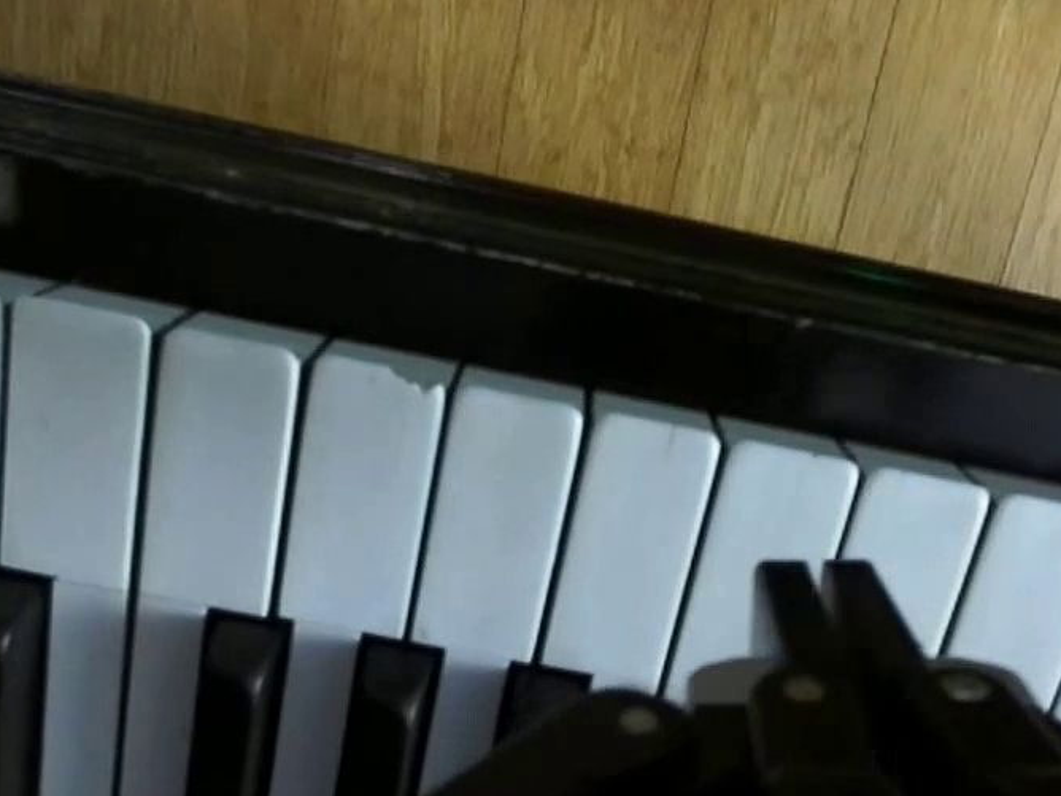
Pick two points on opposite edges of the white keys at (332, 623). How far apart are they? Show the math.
Physical size ≈ 2.1 cm
Endpoints: (279, 614), (400, 636)
Size in the image = √((400 - 279)² + (636 - 614)²) = 123 px
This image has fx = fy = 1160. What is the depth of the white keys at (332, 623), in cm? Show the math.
Distance = focal length · physical size / size in the image = 1160 · 2.1 / 123 = 19.8 cm
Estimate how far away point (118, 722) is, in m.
0.21
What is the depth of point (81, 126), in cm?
21.2
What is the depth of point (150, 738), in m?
0.21
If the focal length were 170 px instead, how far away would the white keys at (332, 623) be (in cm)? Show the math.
Distance = focal length · physical size / size in the image = 170 · 2.1 / 123 = 2.9 cm
